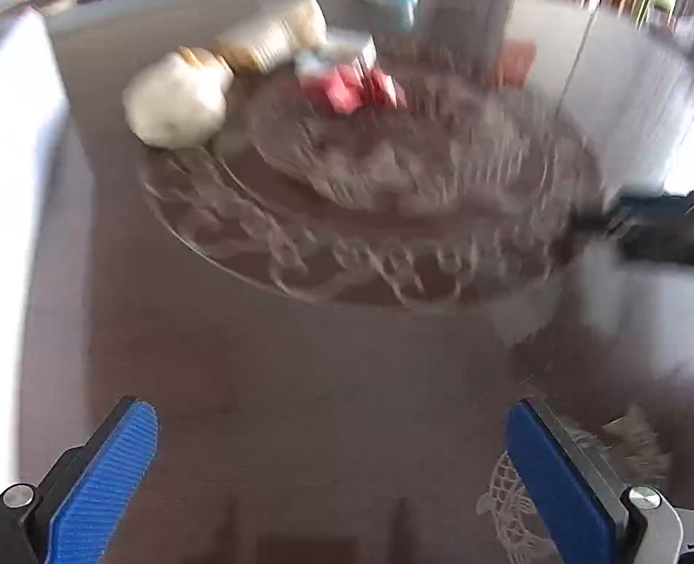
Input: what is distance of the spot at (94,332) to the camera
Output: Approx. 21.1 centimeters
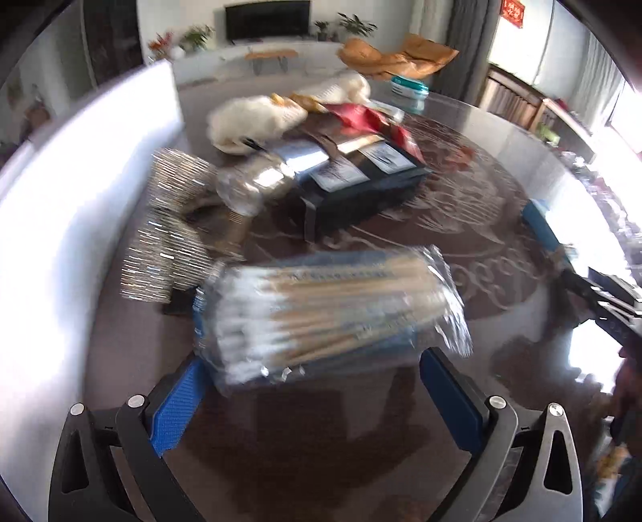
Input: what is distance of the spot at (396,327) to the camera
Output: Approx. 9.5 centimeters
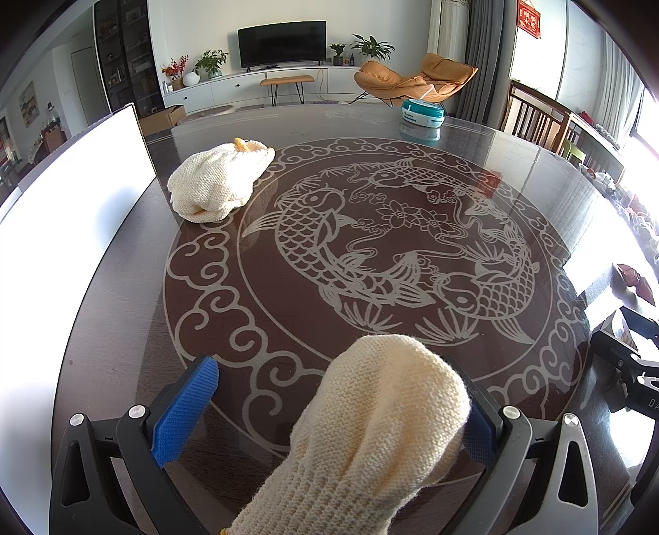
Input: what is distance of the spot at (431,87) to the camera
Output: Approx. 114.3 centimeters
